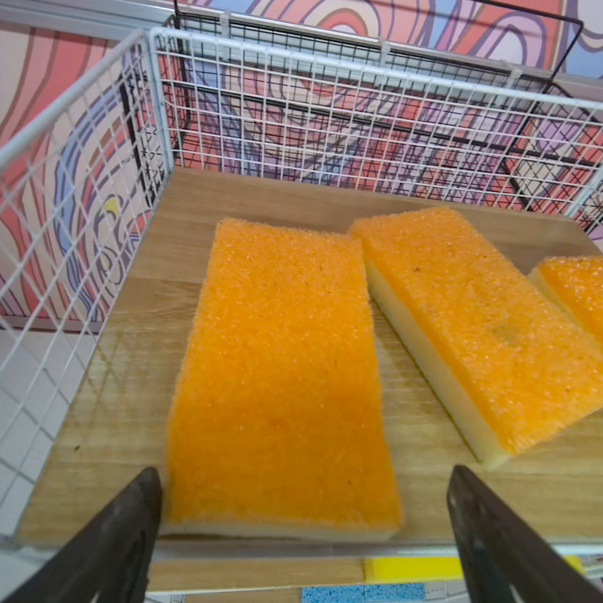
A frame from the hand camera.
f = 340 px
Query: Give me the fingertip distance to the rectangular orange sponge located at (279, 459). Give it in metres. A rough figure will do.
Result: I estimate 0.01 metres.
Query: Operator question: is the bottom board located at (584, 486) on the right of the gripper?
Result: yes
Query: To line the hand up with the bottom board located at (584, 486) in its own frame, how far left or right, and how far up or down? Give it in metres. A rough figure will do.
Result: The gripper should go 0.11 metres right and 0.03 metres down.
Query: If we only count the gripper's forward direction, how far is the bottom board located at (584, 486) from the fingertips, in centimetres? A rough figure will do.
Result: Around 2 centimetres forward.
